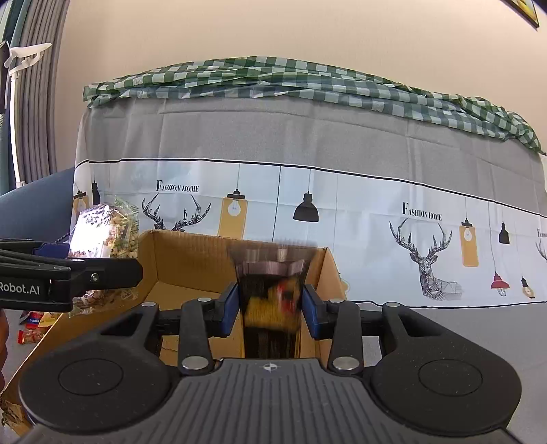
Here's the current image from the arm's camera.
depth of the surface at 381,51
I need it in centimeters. Answer in a sentence.

I'd say 61.8 cm.

Of the surface at 147,36 and the surface at 251,301, which is a longer way from the camera? Tell me briefly.

The surface at 147,36, by depth.

Please tell me the depth of the surface at 198,112 as seen from the camera. I need it in centimeters. Tell me briefly.

Roughly 57.4 cm.

Estimate the camera's range to the surface at 274,168. I need it in centimeters. Tell me briefly.

Roughly 58.1 cm.

how far between the surface at 274,168 and the surface at 108,197
I need it in centimeters. Tell me briefly.

Around 46.4 cm.

